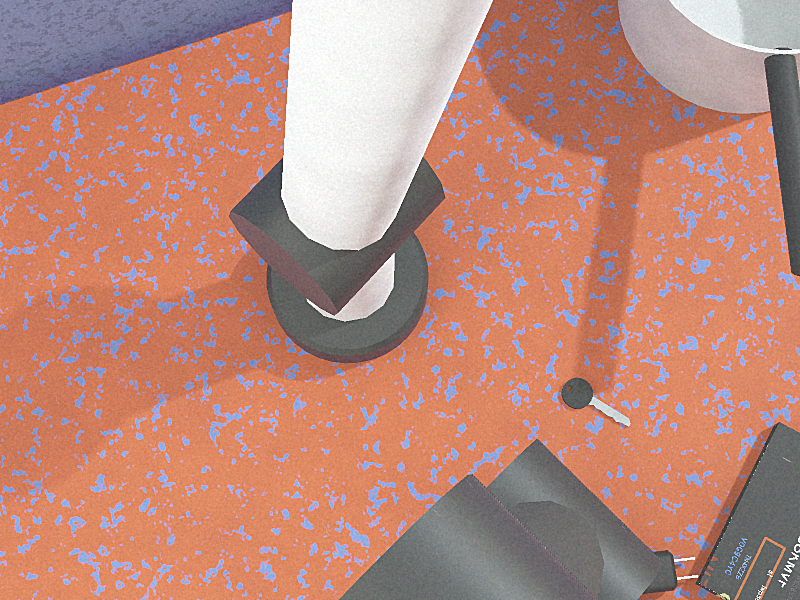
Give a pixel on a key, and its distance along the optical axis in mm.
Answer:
[586,398], 969 mm

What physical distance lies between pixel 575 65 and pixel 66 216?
42.2 centimetres

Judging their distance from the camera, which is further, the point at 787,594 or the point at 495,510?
the point at 787,594

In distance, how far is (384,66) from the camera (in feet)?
1.476

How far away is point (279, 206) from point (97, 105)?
333 mm

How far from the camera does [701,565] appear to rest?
37.04 inches

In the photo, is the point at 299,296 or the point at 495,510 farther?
the point at 299,296

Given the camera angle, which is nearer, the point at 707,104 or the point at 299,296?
the point at 299,296

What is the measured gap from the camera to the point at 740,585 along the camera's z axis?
0.924 m

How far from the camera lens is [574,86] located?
1.036 meters

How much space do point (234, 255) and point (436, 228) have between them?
15.8cm

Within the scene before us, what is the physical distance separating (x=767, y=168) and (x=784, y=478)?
0.808ft

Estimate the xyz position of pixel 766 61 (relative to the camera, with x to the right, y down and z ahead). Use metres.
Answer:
(0.263, -0.171, 0.926)

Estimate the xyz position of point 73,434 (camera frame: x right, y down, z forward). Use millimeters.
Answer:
(-244, 101, 965)

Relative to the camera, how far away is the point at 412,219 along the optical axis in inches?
31.23

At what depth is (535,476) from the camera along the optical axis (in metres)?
0.725

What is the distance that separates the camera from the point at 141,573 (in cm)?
93.9

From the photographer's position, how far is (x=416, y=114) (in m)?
0.517
